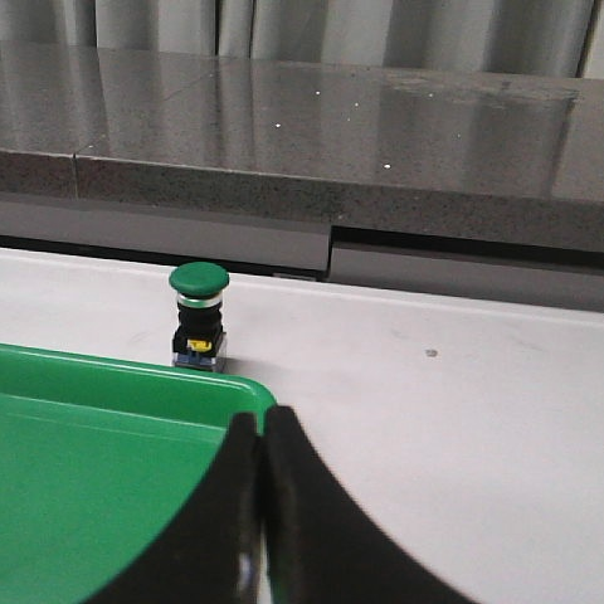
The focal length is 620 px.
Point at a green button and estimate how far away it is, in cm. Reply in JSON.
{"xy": [200, 279], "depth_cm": 38.9}
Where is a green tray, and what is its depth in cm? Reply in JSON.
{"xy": [22, 471], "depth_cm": 34.3}
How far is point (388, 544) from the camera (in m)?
0.071
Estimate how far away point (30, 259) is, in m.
0.575
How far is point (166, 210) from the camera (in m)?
0.549
